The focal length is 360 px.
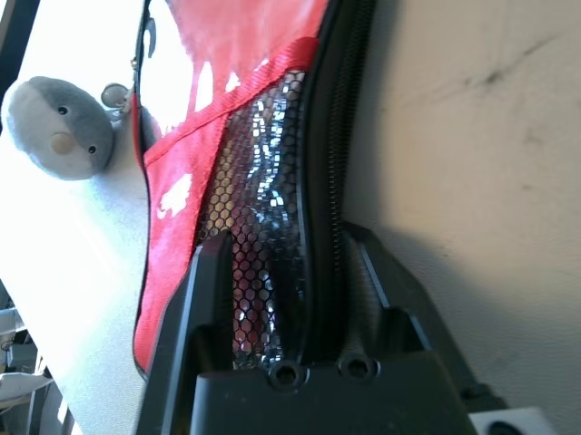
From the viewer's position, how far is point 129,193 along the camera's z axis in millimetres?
243

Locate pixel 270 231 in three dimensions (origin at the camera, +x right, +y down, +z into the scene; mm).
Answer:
(-5, 5, 126)

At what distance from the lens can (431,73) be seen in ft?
0.387

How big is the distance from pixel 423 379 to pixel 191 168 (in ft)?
0.441

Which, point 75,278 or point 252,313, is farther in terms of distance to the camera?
point 75,278

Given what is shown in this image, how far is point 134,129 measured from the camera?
0.241m

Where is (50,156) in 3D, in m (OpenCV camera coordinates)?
(-0.150, -0.040, 0.226)

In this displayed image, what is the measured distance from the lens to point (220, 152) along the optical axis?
152mm

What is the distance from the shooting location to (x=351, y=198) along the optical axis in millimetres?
131

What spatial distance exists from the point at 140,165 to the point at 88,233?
0.087 m

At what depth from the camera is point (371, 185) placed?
5.02 inches

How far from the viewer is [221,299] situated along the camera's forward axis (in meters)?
0.093

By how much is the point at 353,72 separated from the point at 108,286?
0.210 meters

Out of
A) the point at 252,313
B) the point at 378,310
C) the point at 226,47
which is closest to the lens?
the point at 378,310

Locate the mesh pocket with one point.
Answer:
(259,199)

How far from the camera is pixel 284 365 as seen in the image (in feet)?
0.212

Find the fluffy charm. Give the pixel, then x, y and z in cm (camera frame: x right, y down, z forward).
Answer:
(59, 127), at (-14.2, -5.8, 22.3)

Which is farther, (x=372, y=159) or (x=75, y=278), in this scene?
(x=75, y=278)

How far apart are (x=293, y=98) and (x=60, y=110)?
18.0 cm
